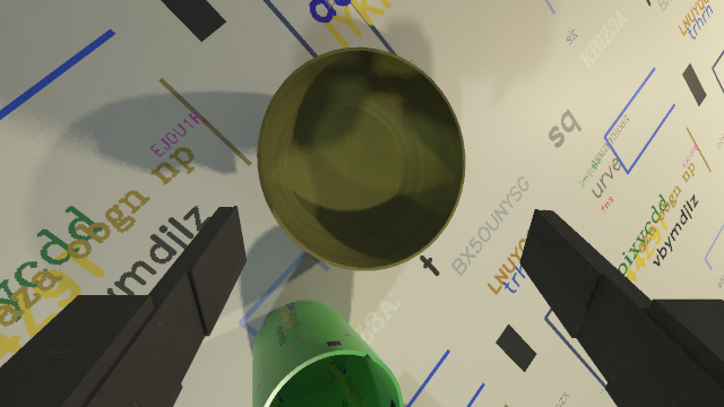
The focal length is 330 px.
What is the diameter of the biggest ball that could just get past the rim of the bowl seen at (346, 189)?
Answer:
9.6 cm
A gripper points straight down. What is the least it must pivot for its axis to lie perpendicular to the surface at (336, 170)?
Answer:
0 deg
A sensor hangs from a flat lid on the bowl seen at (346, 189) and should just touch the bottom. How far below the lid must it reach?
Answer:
3.7 cm
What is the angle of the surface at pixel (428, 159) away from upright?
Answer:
26 deg
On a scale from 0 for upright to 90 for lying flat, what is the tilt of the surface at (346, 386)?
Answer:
2 deg
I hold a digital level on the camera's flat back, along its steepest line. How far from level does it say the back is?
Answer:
20 deg
